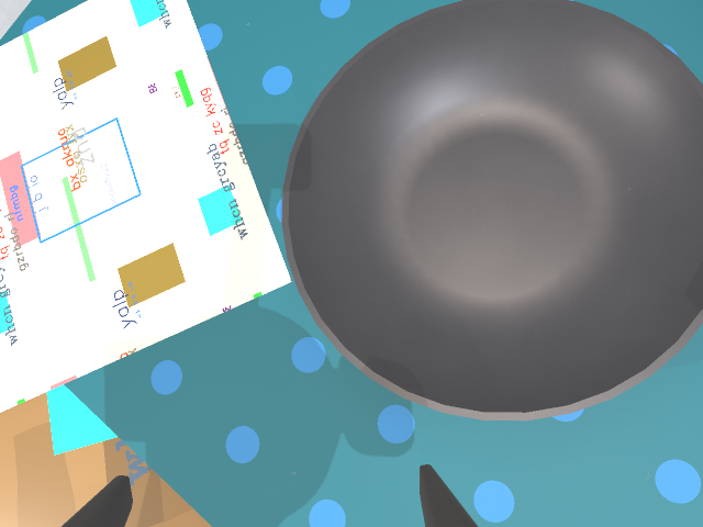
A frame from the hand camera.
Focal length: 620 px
From the camera, how far is the bowl @ x=503, y=208 in inches? Answer in a sentence. I'd say 11.1 inches.
How far would I have to move to get from point x=699, y=389 to point x=644, y=443 in a straight line in inches? Answer in a sentence. I get 1.2 inches.
Tell me if point x=550, y=337 is beyond 7 inches from the camera. yes
